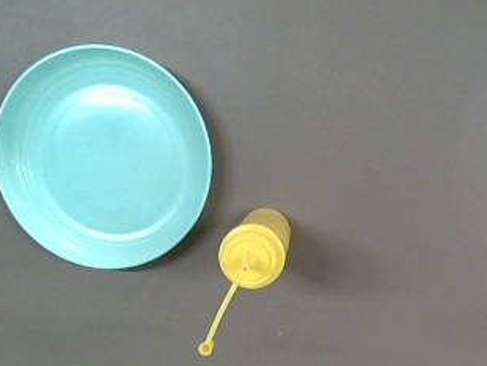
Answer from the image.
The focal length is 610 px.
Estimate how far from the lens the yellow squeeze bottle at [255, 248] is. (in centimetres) 42.9 centimetres, roughly.
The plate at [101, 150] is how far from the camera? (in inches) Looks like 22.1 inches.
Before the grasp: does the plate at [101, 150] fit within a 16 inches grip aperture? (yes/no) Yes.
